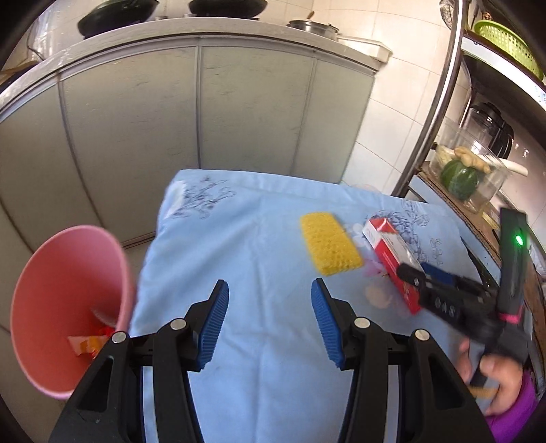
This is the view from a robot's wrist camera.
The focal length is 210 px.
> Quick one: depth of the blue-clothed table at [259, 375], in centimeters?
14.4 cm
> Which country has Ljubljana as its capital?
Slovenia
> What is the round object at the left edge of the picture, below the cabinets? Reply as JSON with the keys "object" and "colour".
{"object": "bin", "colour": "pinkish red"}
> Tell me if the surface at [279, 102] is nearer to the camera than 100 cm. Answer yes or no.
yes
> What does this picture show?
A gripper's black fingers reach over a table with a light blue cloth, where a yellow cloth lies near a red packet, with a pink-red bin to the left.
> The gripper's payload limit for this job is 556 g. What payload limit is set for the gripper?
556 g
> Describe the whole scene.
A table covered with a patterned light blue cloth stands in front of pale cabinets with pans on the counter above. A folded yellow cloth and a red and white packet lie towards the right of the table, beside a black gripping device held by a hand. A round pink-red bin sits on the left, and shelves with kitchen items are on the right.
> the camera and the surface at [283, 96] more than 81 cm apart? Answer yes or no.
no
